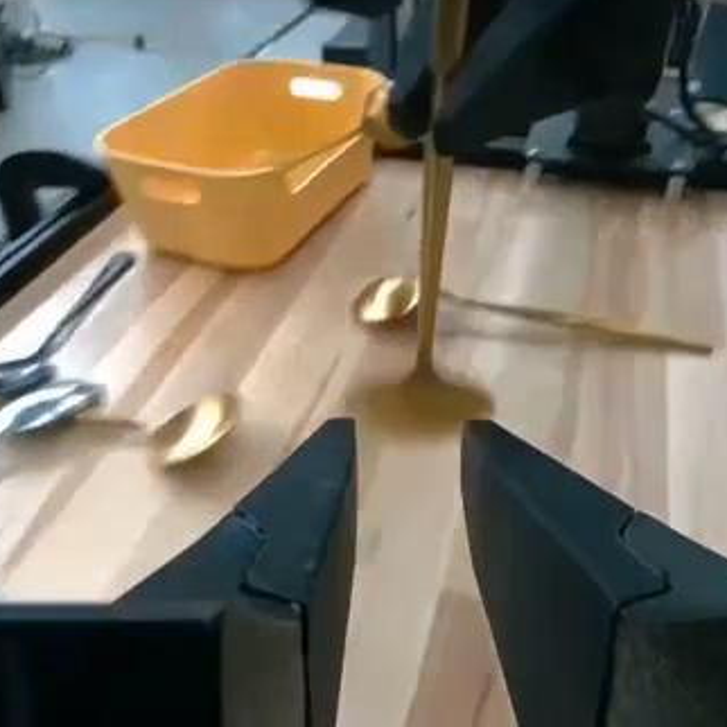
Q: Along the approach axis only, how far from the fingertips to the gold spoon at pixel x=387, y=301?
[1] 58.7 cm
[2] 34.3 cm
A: 2
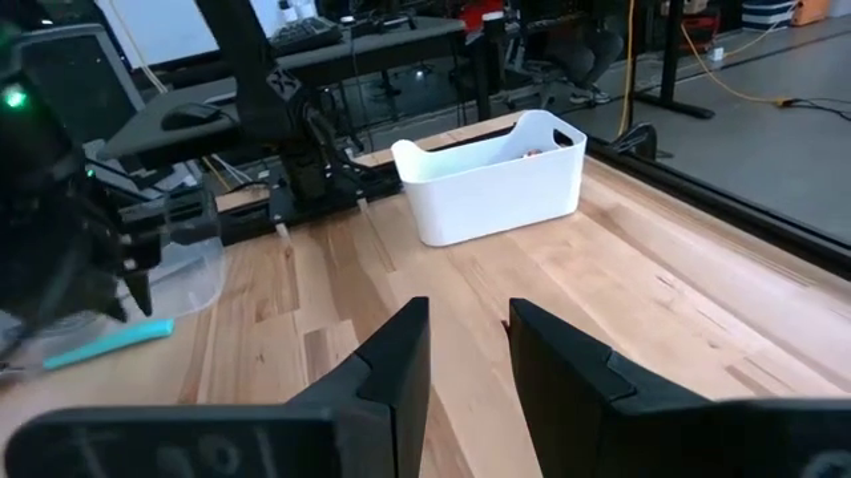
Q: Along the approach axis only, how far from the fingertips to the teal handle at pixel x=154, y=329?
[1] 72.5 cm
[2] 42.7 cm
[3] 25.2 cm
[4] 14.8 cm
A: 3
